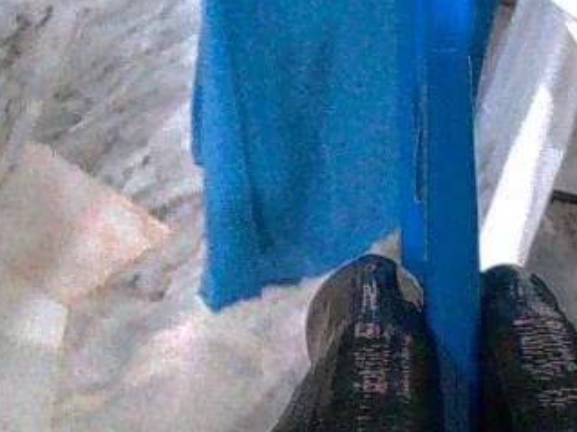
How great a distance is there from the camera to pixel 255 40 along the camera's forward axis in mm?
643

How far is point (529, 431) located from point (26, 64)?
1.478m

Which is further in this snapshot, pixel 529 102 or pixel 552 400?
pixel 529 102

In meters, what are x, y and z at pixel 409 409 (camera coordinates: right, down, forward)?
(0.011, 0.017, 0.062)

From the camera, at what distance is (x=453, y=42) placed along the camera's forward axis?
0.298 feet

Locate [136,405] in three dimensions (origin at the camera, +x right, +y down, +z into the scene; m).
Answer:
(-0.184, 0.235, 0.920)

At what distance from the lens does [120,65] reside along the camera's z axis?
1.434 meters

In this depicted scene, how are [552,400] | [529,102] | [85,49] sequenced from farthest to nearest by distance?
[85,49]
[529,102]
[552,400]

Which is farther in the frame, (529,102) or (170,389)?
(170,389)

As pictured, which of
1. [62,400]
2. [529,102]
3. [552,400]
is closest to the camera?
[552,400]

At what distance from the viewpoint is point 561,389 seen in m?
0.063

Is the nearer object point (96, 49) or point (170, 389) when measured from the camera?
point (170, 389)

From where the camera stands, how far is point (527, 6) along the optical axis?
25.30 inches

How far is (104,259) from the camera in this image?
108.5 centimetres

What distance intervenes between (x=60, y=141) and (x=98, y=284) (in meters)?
0.323

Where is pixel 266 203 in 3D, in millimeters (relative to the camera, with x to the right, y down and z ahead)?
(-20, -12, 766)

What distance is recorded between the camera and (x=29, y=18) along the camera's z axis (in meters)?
1.534

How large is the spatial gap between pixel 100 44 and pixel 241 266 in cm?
85.6

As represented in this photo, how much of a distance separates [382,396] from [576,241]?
119.9 cm

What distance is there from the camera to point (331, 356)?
0.071 meters

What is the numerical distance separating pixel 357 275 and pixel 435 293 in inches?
0.46

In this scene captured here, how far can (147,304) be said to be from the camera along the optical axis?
1.031 meters
